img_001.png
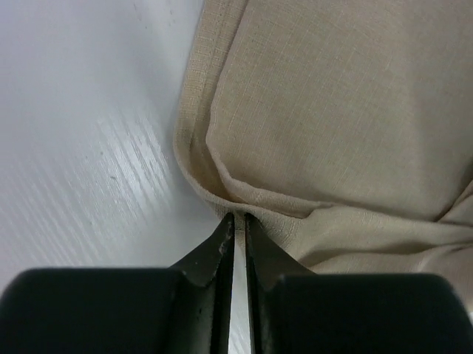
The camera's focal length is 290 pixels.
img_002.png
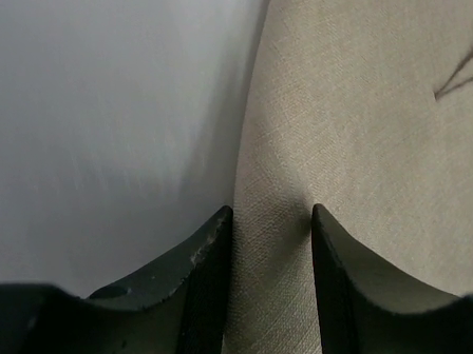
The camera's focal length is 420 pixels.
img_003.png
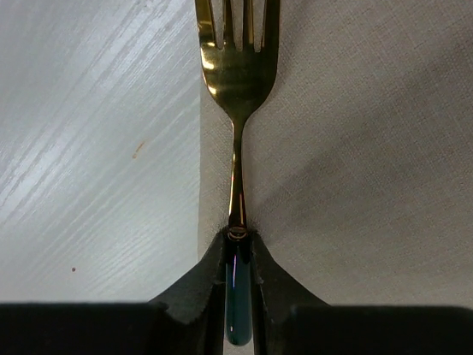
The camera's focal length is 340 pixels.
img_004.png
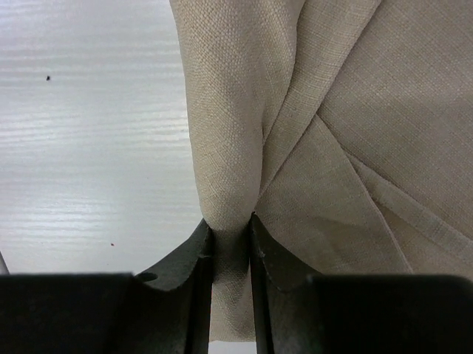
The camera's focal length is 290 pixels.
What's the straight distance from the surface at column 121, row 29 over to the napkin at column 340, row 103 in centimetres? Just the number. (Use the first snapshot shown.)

10.6

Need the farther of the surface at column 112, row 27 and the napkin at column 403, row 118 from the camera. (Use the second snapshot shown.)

napkin at column 403, row 118

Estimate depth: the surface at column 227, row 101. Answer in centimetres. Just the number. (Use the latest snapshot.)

10.7

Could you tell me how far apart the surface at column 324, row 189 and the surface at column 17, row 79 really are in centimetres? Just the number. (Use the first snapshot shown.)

15.0

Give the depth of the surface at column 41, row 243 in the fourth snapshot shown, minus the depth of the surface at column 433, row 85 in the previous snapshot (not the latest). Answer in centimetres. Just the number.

8.3

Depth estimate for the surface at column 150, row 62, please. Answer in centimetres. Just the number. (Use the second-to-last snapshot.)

12.5

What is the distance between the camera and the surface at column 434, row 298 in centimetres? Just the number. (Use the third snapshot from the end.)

6.8

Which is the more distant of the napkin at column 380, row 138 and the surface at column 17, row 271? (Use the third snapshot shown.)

surface at column 17, row 271

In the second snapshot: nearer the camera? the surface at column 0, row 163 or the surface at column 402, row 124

surface at column 0, row 163

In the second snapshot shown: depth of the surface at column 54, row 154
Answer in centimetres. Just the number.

11.8

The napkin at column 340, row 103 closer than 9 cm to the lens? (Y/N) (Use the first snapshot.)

N

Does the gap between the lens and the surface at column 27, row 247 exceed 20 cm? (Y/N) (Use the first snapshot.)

N

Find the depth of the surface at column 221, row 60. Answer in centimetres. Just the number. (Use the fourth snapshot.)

10.3

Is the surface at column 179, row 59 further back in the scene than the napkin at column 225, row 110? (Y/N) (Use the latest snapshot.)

Y

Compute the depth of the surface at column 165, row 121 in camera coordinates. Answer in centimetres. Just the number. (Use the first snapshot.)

13.6

